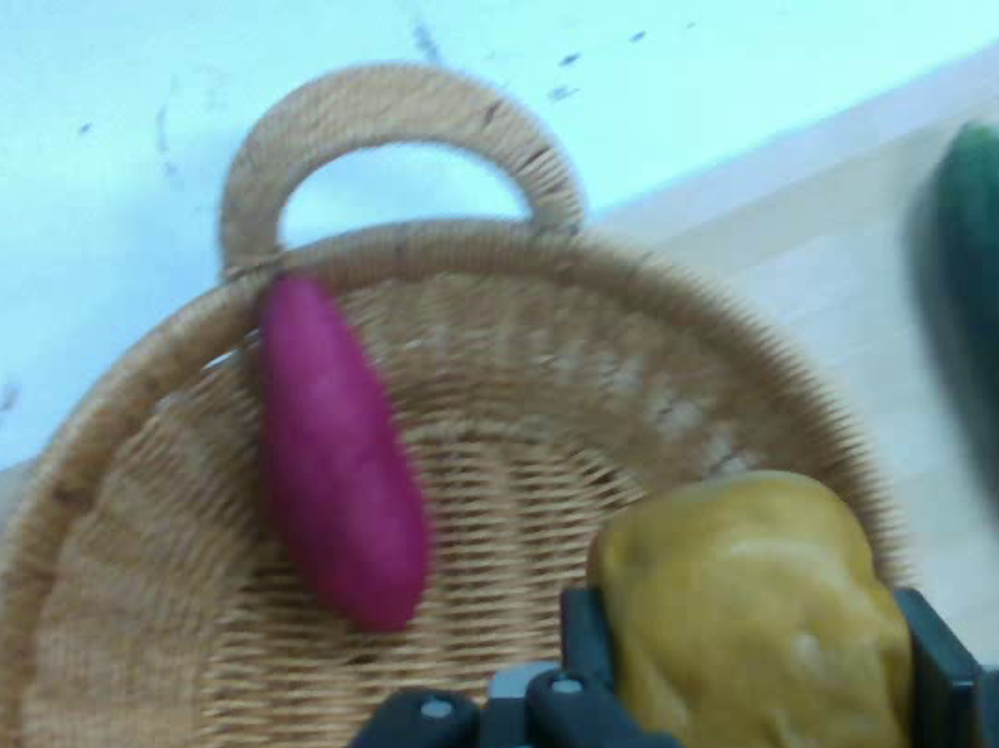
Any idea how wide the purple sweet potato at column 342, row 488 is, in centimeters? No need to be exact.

4 cm.

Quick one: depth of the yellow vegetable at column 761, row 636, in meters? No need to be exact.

0.16 m.

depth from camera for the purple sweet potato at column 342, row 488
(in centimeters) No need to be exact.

34 cm.

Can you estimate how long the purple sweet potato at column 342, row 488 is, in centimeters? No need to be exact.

11 cm.

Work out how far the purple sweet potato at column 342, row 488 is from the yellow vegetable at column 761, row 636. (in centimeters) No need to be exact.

21 cm.

